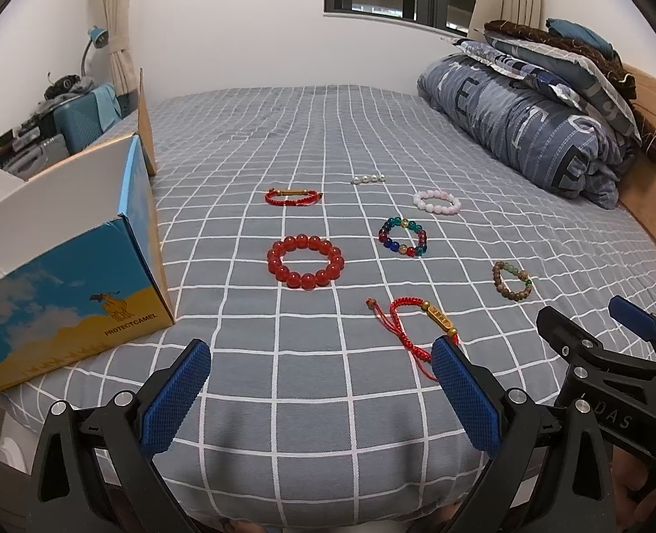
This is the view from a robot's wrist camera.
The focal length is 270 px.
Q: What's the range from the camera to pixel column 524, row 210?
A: About 388 millimeters.
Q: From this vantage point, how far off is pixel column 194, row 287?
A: About 238 millimeters.
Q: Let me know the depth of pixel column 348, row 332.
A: About 208 millimeters.
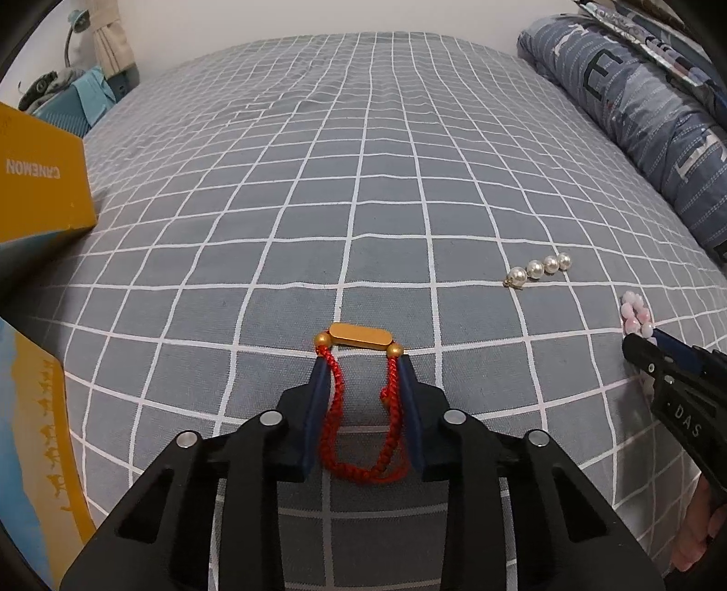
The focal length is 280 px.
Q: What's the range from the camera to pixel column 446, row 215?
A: About 185 millimeters.
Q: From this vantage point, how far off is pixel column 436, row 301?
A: About 144 millimeters.
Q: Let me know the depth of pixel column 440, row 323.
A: About 136 millimeters.
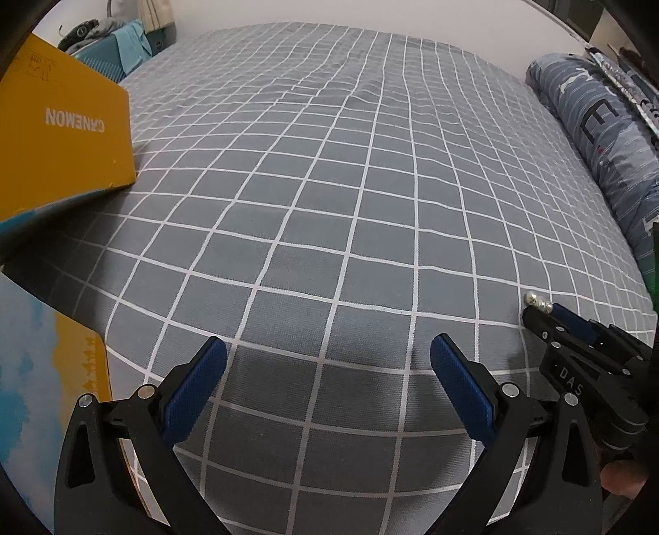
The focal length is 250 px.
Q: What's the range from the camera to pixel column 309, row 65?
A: About 423 millimeters.
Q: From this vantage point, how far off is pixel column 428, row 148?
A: About 265 millimeters.
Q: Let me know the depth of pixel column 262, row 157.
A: About 230 millimeters.
